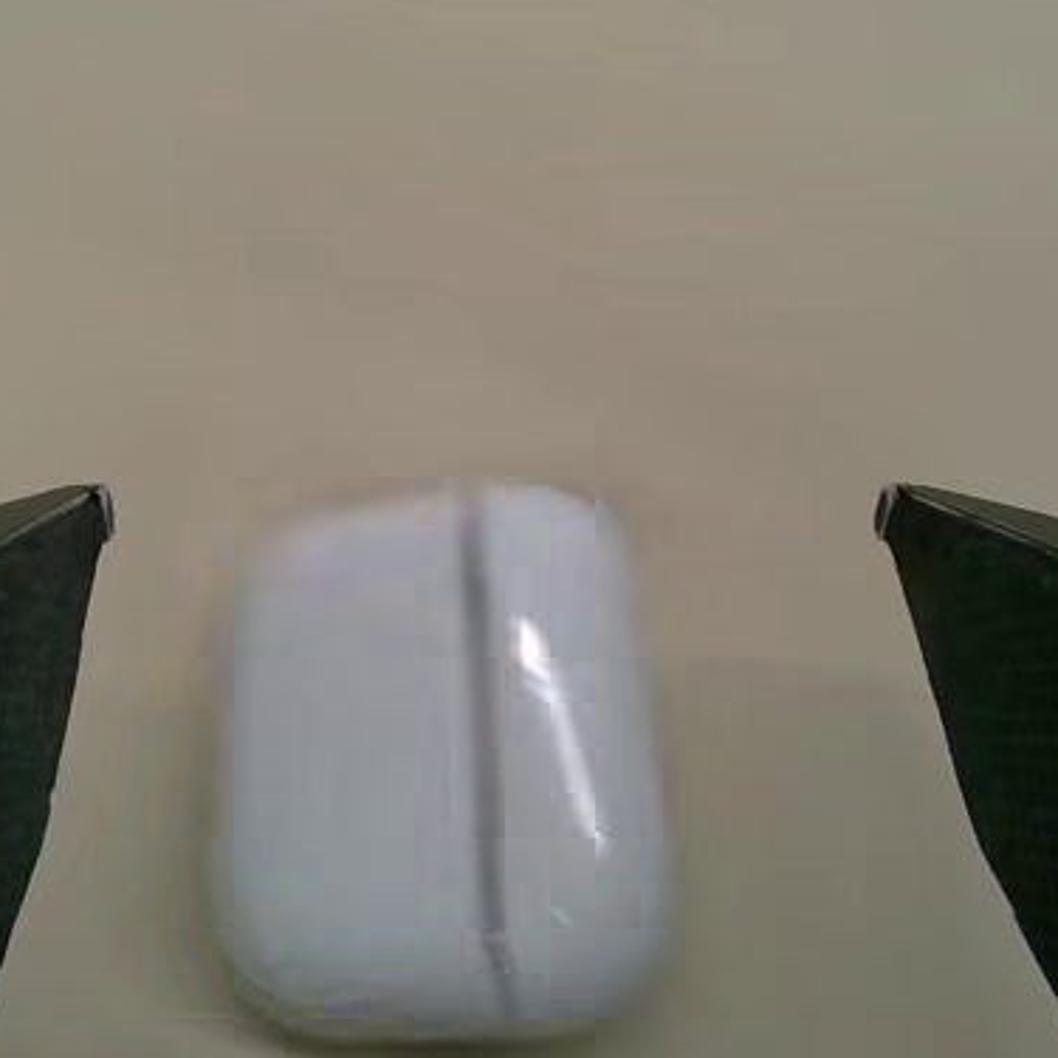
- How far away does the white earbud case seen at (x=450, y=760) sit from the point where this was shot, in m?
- 0.098 metres
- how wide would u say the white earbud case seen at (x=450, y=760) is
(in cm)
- 4.0 centimetres
